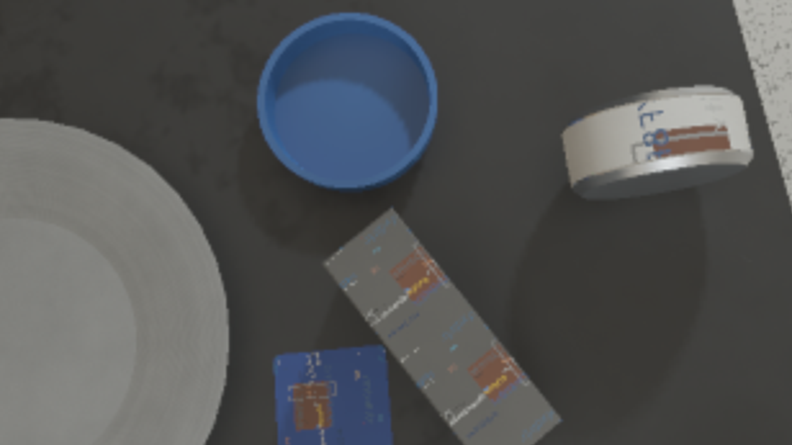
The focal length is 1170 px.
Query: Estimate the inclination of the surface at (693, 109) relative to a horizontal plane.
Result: 16°
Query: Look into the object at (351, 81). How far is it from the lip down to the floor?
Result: 0.8 in
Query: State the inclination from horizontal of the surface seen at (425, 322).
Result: 0°
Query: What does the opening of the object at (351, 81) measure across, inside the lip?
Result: 3.2 in
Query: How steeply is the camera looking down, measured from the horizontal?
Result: 82°
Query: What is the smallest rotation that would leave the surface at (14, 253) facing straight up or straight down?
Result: 0°
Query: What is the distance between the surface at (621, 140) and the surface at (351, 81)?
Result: 6.1 in
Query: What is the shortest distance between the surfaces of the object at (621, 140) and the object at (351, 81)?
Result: 2.5 in
